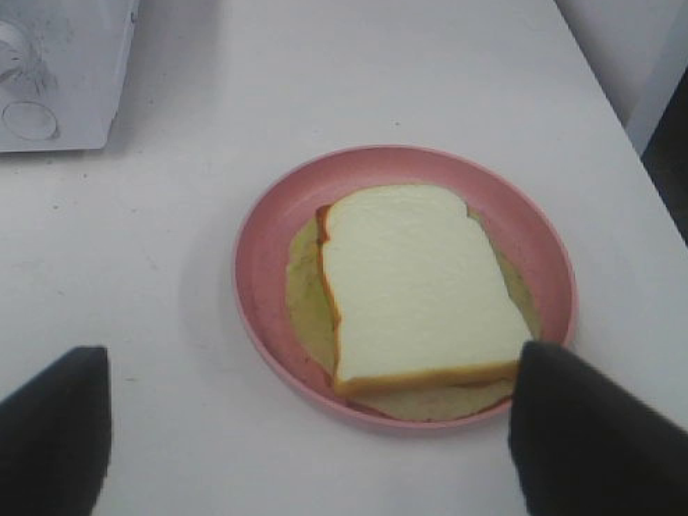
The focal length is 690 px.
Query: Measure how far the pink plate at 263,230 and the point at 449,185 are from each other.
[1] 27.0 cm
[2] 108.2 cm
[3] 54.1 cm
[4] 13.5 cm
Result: [4] 13.5 cm
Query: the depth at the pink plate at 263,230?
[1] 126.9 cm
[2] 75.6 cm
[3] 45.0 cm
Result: [3] 45.0 cm
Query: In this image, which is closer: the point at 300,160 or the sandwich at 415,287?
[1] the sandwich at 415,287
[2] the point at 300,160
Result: [1] the sandwich at 415,287
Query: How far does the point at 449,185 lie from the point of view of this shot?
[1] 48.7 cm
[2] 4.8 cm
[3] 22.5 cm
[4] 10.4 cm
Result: [1] 48.7 cm
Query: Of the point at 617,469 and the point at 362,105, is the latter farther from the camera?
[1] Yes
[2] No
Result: [1] Yes
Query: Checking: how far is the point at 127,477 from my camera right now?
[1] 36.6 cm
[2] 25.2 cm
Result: [1] 36.6 cm
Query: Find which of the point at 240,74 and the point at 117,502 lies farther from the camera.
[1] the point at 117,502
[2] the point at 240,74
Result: [2] the point at 240,74
